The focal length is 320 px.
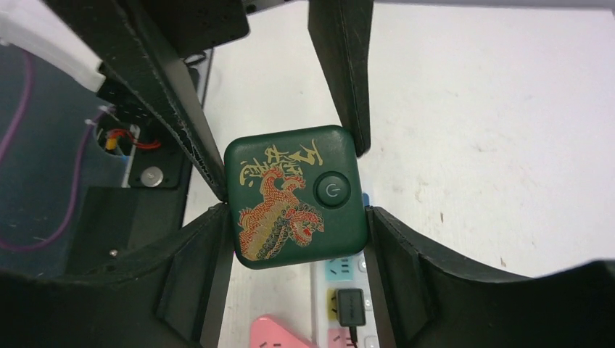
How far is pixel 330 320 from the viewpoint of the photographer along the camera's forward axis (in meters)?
0.349

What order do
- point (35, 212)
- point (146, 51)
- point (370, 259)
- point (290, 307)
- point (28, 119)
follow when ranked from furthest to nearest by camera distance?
point (28, 119) → point (35, 212) → point (290, 307) → point (370, 259) → point (146, 51)

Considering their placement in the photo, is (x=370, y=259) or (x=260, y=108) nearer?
(x=370, y=259)

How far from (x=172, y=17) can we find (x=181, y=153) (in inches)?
13.24

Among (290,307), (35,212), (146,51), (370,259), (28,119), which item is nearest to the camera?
(146,51)

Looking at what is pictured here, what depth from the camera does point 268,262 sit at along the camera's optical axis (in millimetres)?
128

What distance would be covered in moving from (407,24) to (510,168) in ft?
0.977

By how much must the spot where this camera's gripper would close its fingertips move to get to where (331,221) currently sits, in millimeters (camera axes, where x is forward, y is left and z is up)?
(-20, -14, -1)

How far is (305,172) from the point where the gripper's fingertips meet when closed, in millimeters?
26

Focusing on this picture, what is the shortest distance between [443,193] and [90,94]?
550mm

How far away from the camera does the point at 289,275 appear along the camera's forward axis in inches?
15.51

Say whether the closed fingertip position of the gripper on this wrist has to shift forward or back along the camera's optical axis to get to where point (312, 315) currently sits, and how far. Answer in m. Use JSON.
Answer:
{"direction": "forward", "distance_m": 0.228}

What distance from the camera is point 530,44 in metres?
0.536

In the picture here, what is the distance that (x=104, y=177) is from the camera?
0.437 meters

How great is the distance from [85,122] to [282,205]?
0.472m

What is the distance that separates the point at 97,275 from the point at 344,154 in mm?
95

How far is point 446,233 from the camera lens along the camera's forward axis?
415mm

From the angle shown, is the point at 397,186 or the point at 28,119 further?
the point at 28,119

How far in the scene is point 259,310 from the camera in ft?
1.242

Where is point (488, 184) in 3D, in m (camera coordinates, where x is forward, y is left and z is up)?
(0.441, -0.258, -0.016)

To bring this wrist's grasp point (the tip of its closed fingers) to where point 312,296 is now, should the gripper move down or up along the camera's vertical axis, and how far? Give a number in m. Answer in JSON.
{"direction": "down", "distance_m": 0.133}

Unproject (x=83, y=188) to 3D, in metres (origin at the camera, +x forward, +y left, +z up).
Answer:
(0.430, 0.306, -0.020)

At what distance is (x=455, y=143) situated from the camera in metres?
0.464

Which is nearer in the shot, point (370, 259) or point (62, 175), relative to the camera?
point (370, 259)

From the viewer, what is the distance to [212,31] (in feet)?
0.487

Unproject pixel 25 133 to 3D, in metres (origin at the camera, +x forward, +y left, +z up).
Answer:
(0.460, 0.415, 0.059)

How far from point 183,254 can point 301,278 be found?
326 mm
